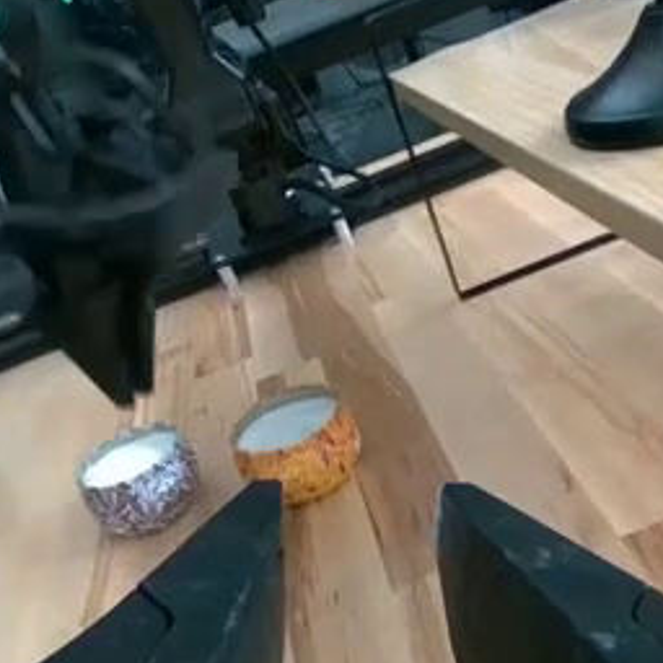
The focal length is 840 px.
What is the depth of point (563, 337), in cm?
45.7
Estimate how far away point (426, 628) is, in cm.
31.5
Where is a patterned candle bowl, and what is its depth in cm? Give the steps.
Position in the image: (138, 472)
Edges: (94, 512), (189, 449)
Size in the image = √((189 − 94)² + (512 − 449)²) = 114 px
Actual size ≈ 5.8 cm
Distance from the camera = focal length × actual size / size in the image = 840 × 5.8 / 114 = 42.7 cm
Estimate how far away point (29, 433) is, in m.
0.62
